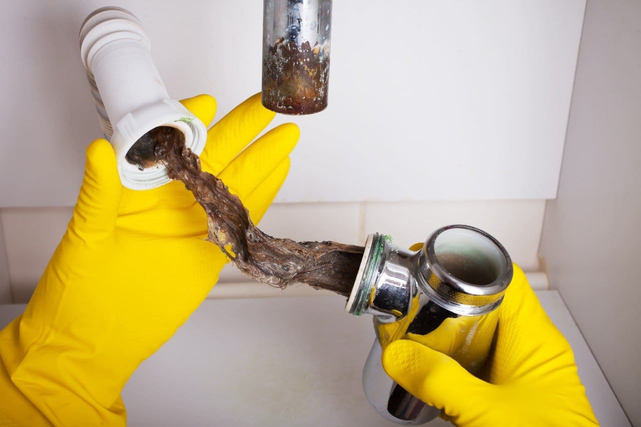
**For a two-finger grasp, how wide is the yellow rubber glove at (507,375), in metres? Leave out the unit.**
0.099

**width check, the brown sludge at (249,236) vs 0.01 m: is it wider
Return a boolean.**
True

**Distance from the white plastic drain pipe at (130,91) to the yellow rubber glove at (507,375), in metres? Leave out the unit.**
0.245

